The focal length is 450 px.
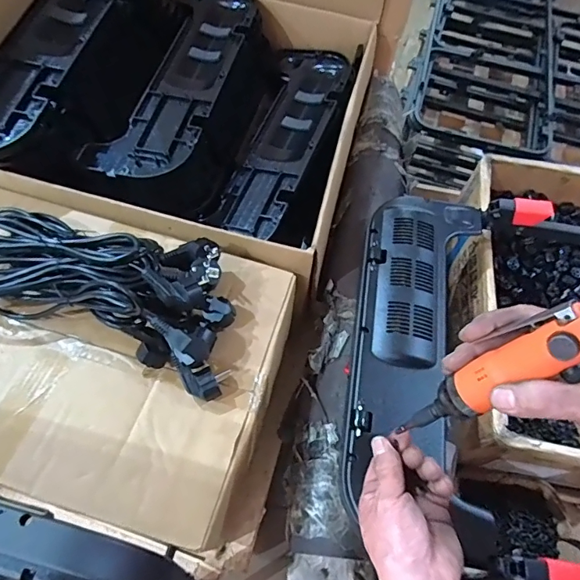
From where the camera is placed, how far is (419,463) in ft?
1.466

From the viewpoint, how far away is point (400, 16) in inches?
33.86

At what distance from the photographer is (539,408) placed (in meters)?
0.325

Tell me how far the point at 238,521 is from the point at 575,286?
708 millimetres

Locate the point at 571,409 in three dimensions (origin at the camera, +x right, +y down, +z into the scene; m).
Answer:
(0.198, 0.084, 0.318)

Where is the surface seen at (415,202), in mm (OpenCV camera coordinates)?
(191, -133, 689)

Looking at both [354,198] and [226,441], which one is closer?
[226,441]

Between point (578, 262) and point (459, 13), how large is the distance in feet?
6.435

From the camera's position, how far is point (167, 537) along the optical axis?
1.483ft

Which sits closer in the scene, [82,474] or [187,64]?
[82,474]

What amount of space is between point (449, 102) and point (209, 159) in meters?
1.679

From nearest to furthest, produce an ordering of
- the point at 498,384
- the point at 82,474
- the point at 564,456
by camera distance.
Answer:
the point at 498,384
the point at 82,474
the point at 564,456

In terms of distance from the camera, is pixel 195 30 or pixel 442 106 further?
pixel 442 106

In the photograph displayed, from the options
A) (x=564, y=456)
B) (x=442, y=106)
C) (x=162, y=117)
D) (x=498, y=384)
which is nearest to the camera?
(x=498, y=384)

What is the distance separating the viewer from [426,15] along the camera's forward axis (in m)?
2.277

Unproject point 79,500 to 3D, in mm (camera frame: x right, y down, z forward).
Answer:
(-214, 214, 458)

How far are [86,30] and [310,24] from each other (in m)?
0.429

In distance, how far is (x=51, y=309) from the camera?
0.576 m

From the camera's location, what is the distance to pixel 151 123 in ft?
2.271

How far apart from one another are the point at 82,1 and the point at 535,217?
30.50 inches

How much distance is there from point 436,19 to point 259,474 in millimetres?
2111

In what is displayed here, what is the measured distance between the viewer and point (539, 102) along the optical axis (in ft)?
6.104

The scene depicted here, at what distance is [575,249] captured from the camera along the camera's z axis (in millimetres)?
836
